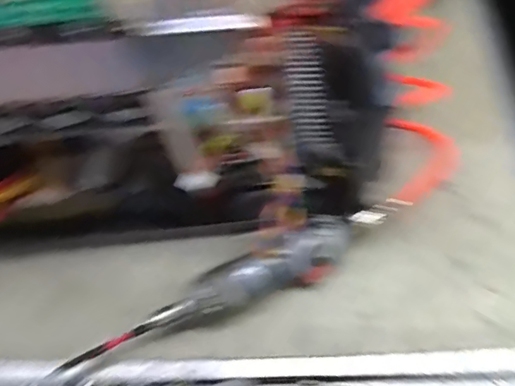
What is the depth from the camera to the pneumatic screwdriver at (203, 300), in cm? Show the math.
Edge pixels: (53, 371), (349, 228)
Actual size across the line of sight ≈ 28.8 cm
Size in the image = √((349 - 53)² + (371 - 228)²) = 329 px
Focal length ≈ 470 px
Distance from the camera = focal length · actual size / size in the image = 470 · 28.8 / 329 = 41.1 cm
